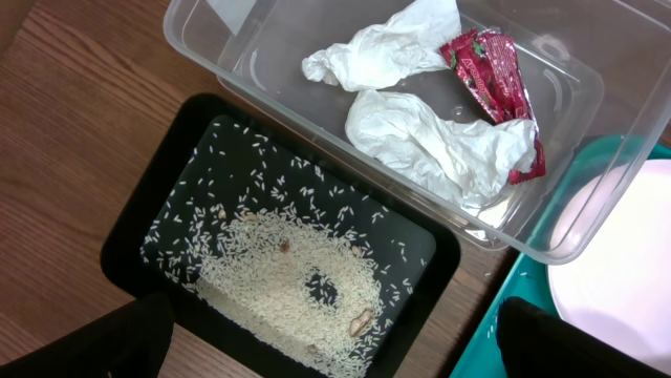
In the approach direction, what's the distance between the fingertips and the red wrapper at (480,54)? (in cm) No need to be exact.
23 centimeters
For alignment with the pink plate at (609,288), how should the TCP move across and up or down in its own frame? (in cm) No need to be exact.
25 centimeters right, then 14 centimeters down
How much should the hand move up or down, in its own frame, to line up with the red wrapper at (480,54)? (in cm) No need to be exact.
5 centimeters up
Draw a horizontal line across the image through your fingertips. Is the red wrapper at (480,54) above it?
yes
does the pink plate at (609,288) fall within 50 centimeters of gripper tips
yes
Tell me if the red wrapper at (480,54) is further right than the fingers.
yes
